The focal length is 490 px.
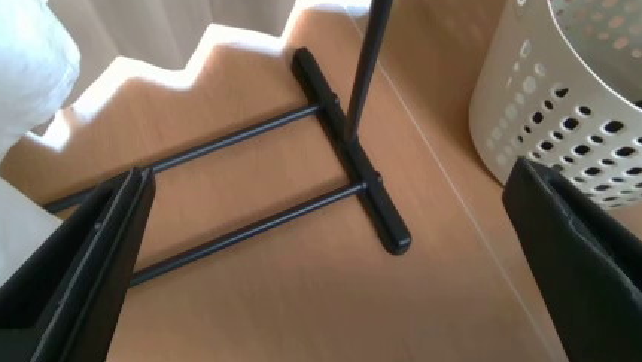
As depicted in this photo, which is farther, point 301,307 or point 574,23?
point 574,23

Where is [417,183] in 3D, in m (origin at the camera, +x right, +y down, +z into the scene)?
(0.160, 0.005, 0.834)

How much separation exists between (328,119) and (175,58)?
286 mm

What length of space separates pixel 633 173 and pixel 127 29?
0.739 m

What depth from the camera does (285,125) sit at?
86.5 cm

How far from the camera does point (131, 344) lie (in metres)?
0.699

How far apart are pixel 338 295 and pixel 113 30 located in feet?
1.798

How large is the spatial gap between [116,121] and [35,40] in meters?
0.439

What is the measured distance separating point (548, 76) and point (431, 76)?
0.355 m

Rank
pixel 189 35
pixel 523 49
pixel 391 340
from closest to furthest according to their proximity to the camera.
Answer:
pixel 523 49, pixel 391 340, pixel 189 35

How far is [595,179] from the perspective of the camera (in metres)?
0.663

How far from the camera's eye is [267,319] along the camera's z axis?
0.727 m

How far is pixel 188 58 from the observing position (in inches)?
34.31

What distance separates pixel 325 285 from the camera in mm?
753

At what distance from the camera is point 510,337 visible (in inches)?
29.08

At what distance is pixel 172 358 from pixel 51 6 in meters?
0.523

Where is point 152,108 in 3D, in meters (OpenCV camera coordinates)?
(-0.303, -0.131, 0.866)

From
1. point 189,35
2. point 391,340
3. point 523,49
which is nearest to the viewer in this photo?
point 523,49

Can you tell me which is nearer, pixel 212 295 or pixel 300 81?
pixel 212 295

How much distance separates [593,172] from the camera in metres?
0.658

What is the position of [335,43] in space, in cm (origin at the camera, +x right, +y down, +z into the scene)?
(2.5, -26.0, 94.6)

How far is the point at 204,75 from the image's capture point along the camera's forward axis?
0.901 m

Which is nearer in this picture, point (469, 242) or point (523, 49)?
point (523, 49)
